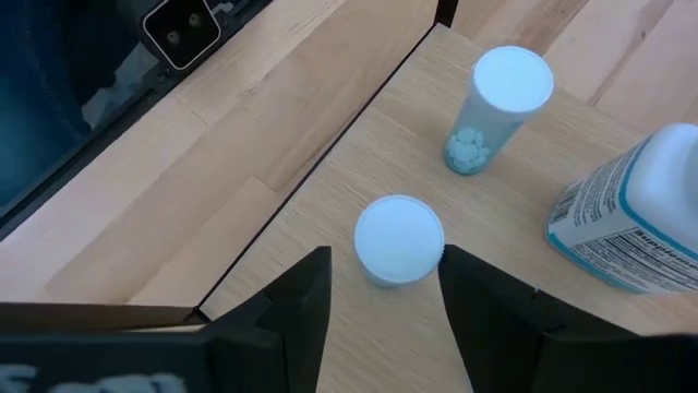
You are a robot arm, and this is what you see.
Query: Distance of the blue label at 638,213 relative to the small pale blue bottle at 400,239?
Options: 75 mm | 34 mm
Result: 75 mm
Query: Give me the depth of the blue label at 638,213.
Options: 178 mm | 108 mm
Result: 108 mm
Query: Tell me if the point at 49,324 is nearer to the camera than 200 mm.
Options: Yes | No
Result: Yes
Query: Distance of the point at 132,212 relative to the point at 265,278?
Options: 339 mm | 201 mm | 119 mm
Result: 119 mm
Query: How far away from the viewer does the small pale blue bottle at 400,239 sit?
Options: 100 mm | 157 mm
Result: 100 mm
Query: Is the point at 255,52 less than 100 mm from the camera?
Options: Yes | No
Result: No
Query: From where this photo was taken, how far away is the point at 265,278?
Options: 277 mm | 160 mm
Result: 160 mm
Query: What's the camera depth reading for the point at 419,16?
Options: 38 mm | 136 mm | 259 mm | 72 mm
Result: 259 mm
